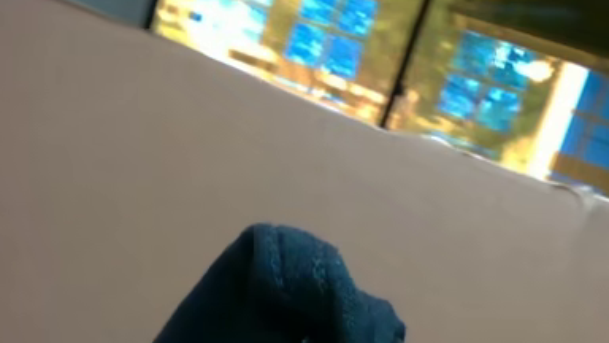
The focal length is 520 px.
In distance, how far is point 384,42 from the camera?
87.07 inches

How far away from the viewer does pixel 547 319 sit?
0.488 m

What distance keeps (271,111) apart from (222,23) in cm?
194.4

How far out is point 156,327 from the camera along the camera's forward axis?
55.9 cm

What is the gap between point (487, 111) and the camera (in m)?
2.164

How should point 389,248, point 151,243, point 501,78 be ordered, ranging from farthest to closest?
point 501,78, point 151,243, point 389,248

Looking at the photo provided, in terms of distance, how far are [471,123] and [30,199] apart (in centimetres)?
192.1

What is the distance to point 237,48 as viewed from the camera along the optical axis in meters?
2.338

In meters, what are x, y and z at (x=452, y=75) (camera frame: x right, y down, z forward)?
(0.647, -0.418, 2.181)

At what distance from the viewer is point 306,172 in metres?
0.509

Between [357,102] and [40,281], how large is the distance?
181.8 cm

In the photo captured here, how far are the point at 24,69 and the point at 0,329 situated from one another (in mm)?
285

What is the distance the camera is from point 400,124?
2.251 meters

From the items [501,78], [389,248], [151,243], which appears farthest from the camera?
[501,78]

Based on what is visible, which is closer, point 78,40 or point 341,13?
point 78,40

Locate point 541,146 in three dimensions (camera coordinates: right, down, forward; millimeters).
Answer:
(1021, -105, 2121)

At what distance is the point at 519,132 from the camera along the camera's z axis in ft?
7.020

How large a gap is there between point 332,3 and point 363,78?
0.351m

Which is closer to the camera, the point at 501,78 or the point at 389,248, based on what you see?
the point at 389,248

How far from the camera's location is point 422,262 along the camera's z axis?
50.1 cm

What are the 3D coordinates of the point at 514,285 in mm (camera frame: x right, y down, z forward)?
(206, 111, 489)

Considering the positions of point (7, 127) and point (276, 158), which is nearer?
point (276, 158)

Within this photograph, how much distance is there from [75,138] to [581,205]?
1.672 feet
